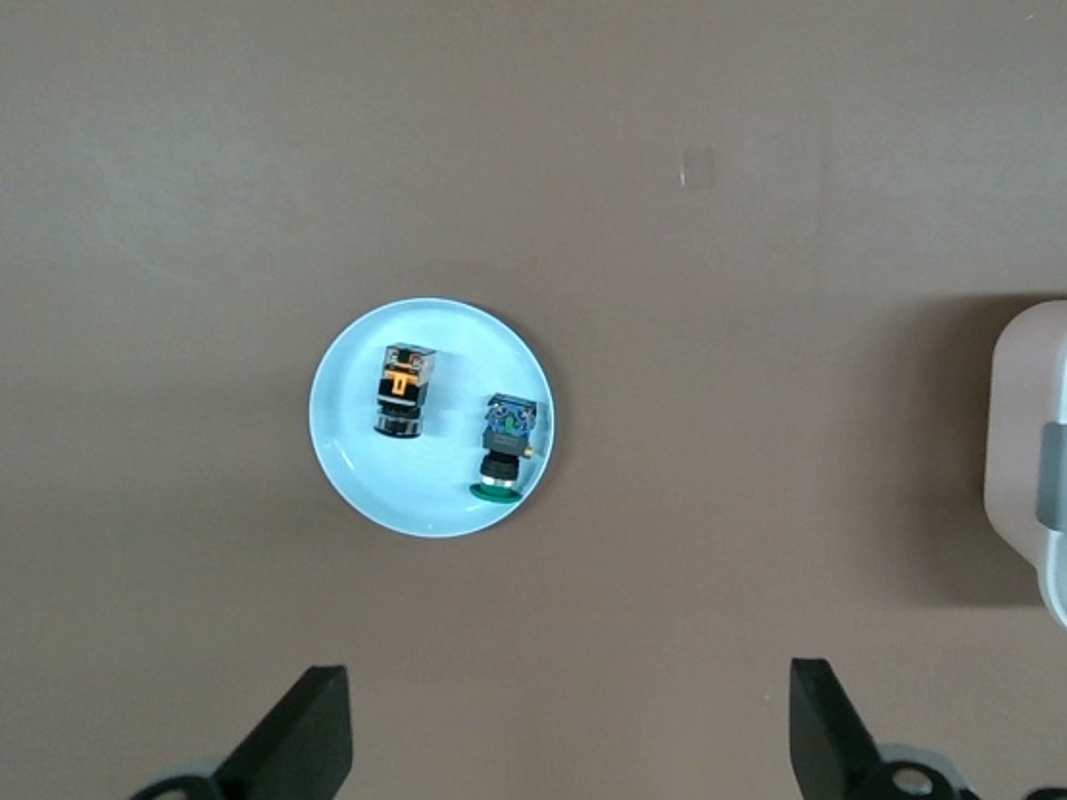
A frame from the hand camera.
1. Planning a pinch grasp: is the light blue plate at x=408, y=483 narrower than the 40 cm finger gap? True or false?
true
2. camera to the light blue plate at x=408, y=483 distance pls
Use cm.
57.7 cm
